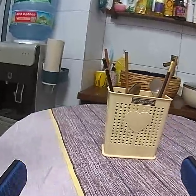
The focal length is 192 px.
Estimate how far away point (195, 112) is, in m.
0.956
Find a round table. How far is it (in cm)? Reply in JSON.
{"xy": [149, 194], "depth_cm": 31.5}
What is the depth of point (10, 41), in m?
0.981
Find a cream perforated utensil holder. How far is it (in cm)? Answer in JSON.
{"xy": [136, 125], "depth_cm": 41.6}
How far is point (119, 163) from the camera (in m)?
0.413
